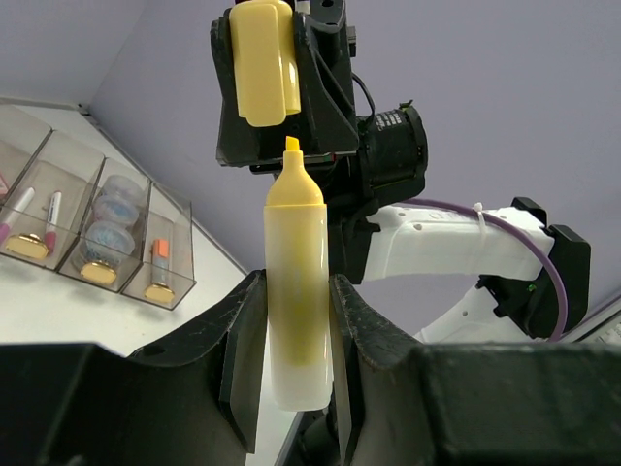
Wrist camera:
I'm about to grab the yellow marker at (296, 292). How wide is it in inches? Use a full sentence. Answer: Side to side, the width of the yellow marker at (296, 292) is about 0.9 inches.
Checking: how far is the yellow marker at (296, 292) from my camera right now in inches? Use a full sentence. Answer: The yellow marker at (296, 292) appears at a camera distance of 5.5 inches.
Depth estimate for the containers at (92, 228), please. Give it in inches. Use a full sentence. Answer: Measured from the camera, the containers at (92, 228) is 19.3 inches away.
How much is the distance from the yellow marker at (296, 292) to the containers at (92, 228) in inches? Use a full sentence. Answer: The containers at (92, 228) lies at a distance from the yellow marker at (296, 292) of about 17.7 inches.
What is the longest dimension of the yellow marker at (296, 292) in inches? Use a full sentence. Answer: Taking its longest dimension, the yellow marker at (296, 292) measures about 4.1 inches.
